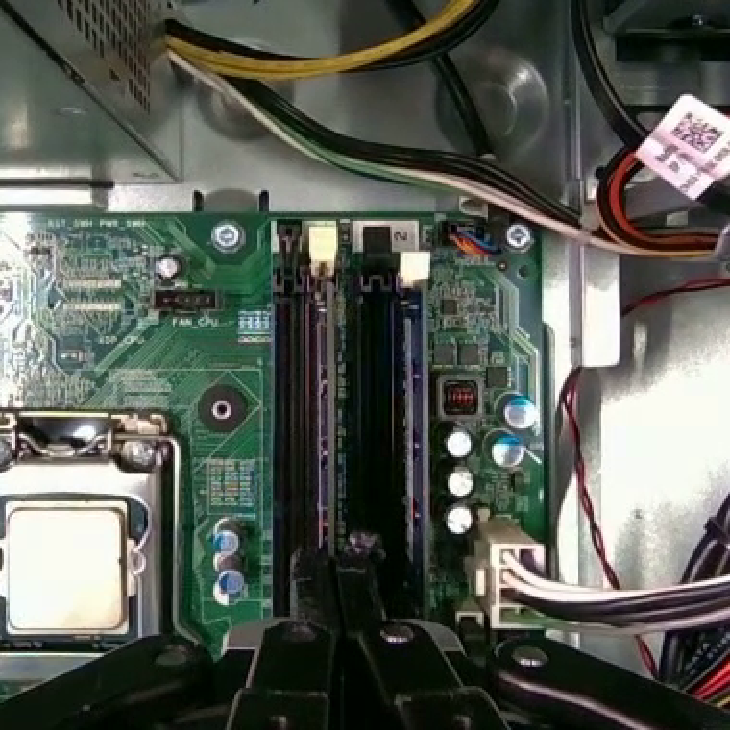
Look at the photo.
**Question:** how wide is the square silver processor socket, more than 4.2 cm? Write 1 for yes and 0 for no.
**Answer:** 0

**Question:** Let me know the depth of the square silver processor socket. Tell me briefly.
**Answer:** Close to 18.5 cm.

